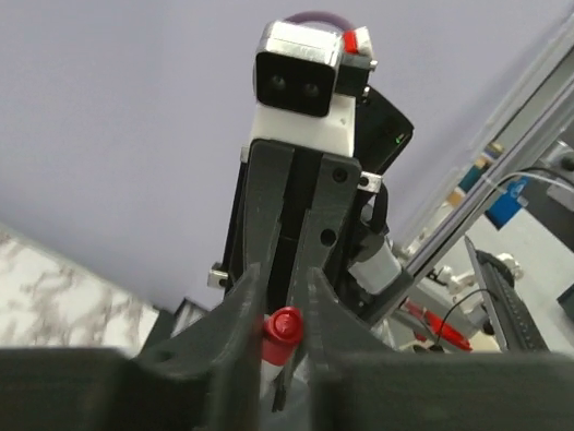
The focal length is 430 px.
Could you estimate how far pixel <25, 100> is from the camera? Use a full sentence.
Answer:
The estimated depth of pixel <25, 100> from the camera is 69.1 cm.
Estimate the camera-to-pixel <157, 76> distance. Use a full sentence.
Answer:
The range from the camera to pixel <157, 76> is 67.7 cm.
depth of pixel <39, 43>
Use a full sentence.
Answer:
The range from the camera to pixel <39, 43> is 65.6 cm.
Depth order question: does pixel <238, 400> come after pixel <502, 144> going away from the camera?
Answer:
nope
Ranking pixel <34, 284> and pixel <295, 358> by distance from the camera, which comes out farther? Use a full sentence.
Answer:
Comparing pixel <295, 358> and pixel <34, 284>, the more distant object is pixel <34, 284>.
